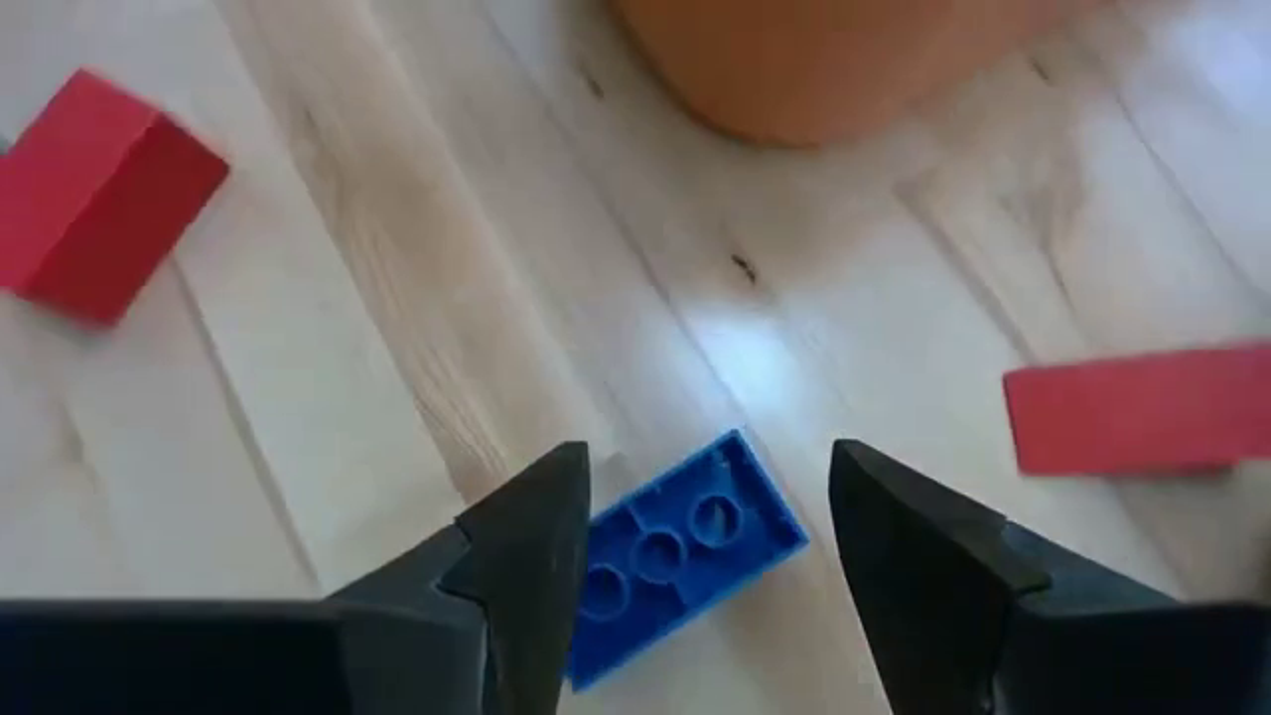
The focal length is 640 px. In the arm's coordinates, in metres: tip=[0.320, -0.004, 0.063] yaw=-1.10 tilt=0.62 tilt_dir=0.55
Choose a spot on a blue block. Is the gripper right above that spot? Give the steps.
Blue block: at (684, 547)
Going straight down, the gripper lands at: (696, 490)
Gap right in the picture: about -0.003 m
Gap up in the picture: about -0.013 m
Picture right, in the arm's axes = (cos(yaw), sin(yaw)) = (cos(-1.10), sin(-1.10)) = (0.454, -0.891)
Picture up, in the arm's axes = (-sin(yaw), cos(yaw)) = (0.891, 0.454)
Move = gap right * picture right + gap up * picture up = -0.003 * (0.454, -0.891) + (-0.013) * (0.891, 0.454) = (-0.013, -0.003) m
Goal = tip + move = (0.320, -0.004) + (-0.013, -0.003) = (0.307, -0.007) m
Distance to move = sqrt((-0.013)^2 + (-0.003)^2) = 0.013 m
Lined up (within 0.02 m)? 0.013 < 0.02, so yes
